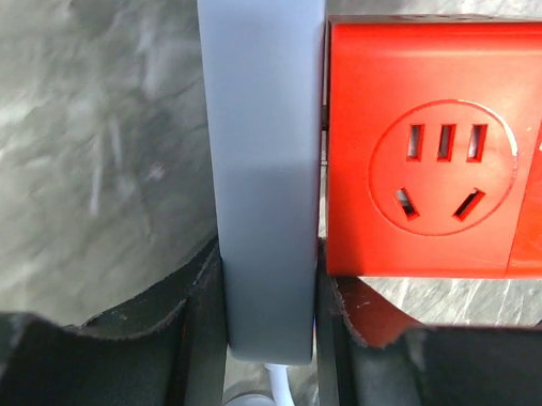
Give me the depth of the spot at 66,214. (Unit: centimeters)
12.5 cm
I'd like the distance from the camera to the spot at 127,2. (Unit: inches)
4.6 in
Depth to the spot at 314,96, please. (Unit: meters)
0.092 m
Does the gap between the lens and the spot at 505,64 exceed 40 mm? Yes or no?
yes
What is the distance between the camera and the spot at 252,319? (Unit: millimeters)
78 mm
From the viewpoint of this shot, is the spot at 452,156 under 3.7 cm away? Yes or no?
no
